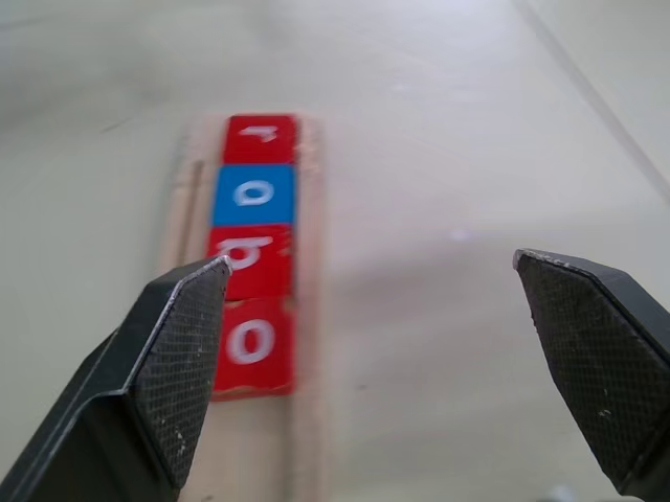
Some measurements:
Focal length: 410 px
Prompt: i need the depth for the surface at <244, 147>
Response: 17.9 centimetres

Prompt: Let me know how far beyond the surface at <634, 302> the surface at <331, 331> sits along the viewing direction.
Response: 7.4 centimetres

Prompt: Depth reading at the surface at <550, 333>?
Response: 8.7 centimetres

Prompt: Need the farther of the surface at <565, 273> and the surface at <186, 205> from the camera.
Response: The surface at <186, 205>

